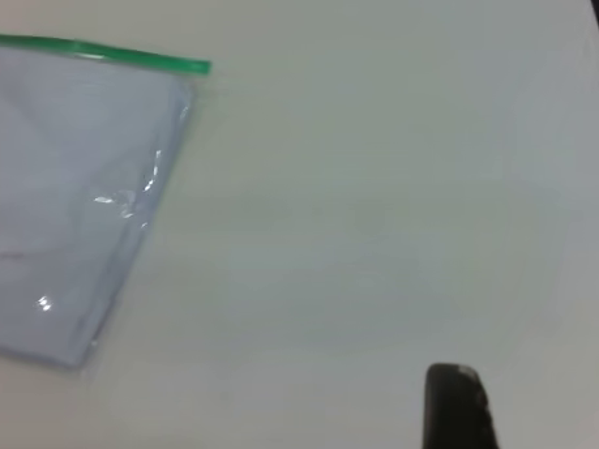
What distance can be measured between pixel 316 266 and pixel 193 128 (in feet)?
0.455

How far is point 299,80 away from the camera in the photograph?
1.931 feet

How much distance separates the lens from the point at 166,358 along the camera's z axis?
48.2cm

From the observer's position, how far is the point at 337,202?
538 millimetres

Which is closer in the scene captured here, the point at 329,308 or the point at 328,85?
the point at 329,308

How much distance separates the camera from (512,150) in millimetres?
563

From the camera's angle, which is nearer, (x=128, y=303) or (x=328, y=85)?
(x=128, y=303)

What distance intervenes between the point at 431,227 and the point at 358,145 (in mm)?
81

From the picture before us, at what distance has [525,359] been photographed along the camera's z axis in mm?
487

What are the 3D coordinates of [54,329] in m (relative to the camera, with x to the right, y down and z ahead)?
(-0.148, 0.063, 0.489)

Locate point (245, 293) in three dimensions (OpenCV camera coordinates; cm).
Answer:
(-3.4, 4.3, 50.4)

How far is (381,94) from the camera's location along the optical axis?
58.5 centimetres

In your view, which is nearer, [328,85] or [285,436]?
[285,436]

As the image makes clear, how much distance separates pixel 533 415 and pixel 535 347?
0.140 ft

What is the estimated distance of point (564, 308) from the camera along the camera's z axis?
50.4 centimetres

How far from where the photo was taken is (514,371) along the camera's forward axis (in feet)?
1.585

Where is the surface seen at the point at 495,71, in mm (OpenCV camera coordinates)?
(149, -117, 598)

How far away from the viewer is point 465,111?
22.78 inches

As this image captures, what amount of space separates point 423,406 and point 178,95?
0.279 meters

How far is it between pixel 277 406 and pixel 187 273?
104 millimetres

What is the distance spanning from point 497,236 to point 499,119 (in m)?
0.098
